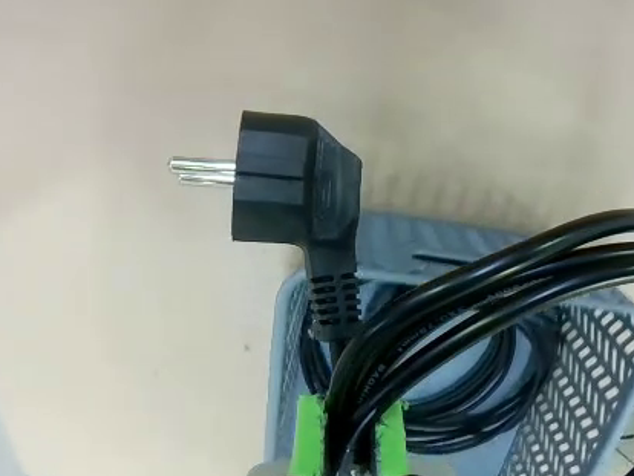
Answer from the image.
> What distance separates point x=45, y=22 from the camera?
About 13.6 inches
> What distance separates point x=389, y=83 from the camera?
About 13.8 inches
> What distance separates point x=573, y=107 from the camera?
About 13.6 inches
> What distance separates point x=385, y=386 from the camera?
About 5.0 inches
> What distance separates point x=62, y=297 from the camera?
About 16.9 inches
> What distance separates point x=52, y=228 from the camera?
About 16.0 inches
